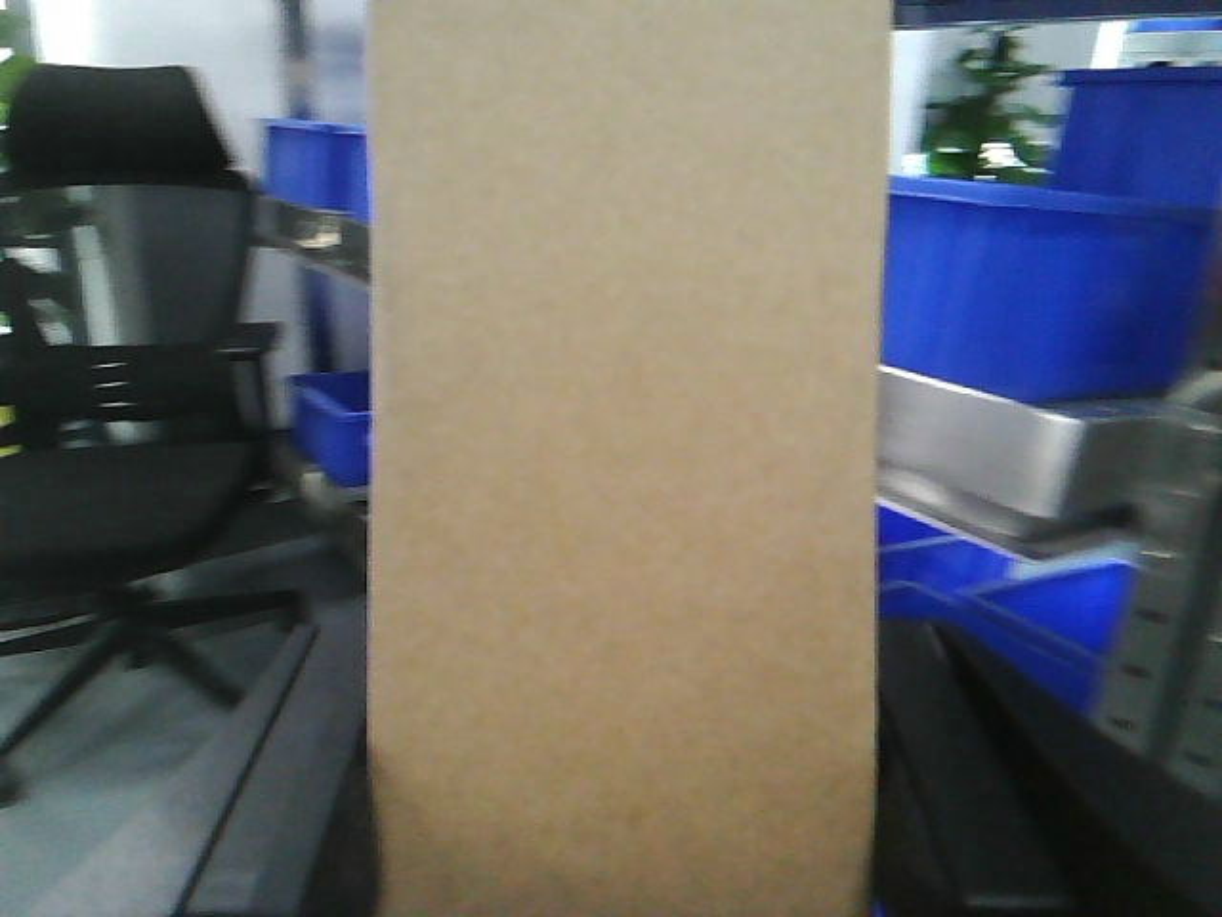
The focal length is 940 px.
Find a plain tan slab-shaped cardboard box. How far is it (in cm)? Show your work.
Position in the image: (631, 224)
Endpoints: (377, 458), (871, 458)
Span in pixels = 871 − 377 = 494 px
Physical span ≈ 4.6 cm
Depth = focal length × physical span / span in pixels = 940 × 4.6 / 494 = 8.8 cm
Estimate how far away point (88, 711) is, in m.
1.903
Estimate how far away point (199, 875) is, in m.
0.068
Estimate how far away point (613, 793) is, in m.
0.087
